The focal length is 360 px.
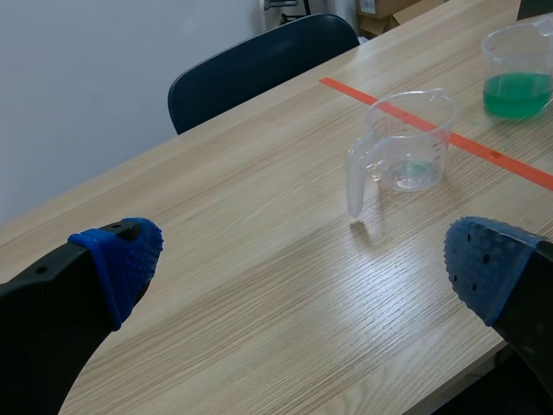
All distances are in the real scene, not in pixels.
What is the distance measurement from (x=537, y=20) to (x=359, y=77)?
272mm

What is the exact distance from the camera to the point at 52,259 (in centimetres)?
7.8

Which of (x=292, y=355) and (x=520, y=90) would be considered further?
(x=520, y=90)

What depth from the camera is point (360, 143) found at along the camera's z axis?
375 mm

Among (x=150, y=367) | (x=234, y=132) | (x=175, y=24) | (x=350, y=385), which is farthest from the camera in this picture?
(x=175, y=24)

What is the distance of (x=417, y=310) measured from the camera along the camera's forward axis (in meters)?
0.309

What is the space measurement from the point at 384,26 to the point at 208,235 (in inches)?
86.38

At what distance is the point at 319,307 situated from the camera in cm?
33.8

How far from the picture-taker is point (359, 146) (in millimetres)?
374

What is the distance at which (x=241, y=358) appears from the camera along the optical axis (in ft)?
1.051

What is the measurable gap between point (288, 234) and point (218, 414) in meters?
0.200

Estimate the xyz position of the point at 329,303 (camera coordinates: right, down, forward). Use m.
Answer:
(0.050, 0.091, 0.338)

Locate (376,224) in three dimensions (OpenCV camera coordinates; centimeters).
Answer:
(10.9, 1.9, 39.4)

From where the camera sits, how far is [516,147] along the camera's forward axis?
41.9cm

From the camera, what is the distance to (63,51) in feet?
2.661

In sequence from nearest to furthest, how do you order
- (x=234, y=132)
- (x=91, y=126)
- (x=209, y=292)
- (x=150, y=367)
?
(x=150, y=367) < (x=209, y=292) < (x=234, y=132) < (x=91, y=126)

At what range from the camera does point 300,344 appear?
31.6 centimetres

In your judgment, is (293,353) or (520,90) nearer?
(293,353)

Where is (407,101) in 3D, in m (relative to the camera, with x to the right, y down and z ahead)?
(0.149, -0.121, 0.413)

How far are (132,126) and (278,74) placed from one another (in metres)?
0.460

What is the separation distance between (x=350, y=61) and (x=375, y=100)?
0.178m

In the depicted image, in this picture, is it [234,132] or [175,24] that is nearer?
[234,132]

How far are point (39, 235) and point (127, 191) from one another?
0.152 meters
